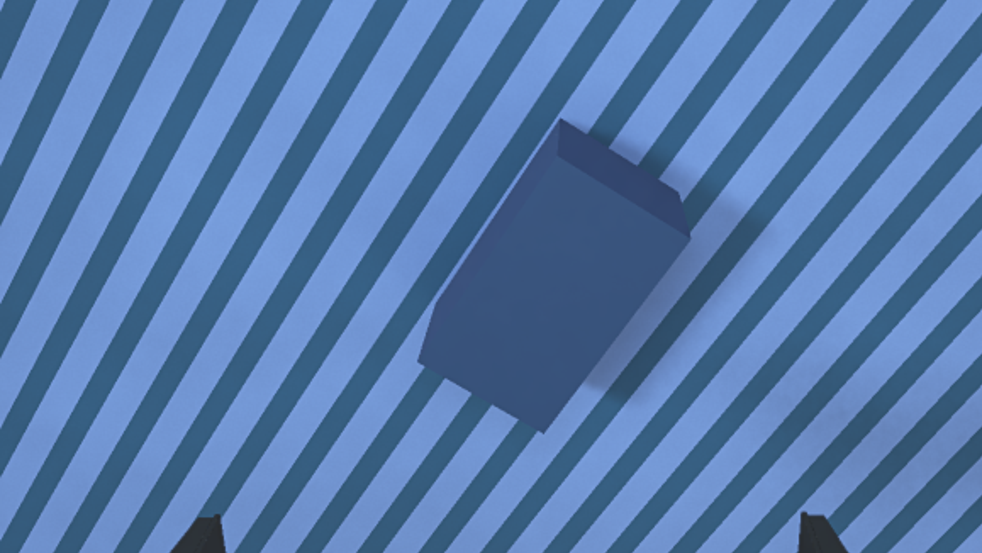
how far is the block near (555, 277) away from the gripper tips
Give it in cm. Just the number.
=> 10.7
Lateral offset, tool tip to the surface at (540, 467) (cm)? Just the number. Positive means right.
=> +0.2
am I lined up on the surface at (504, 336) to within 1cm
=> No
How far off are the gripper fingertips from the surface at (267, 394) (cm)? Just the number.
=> 17.8
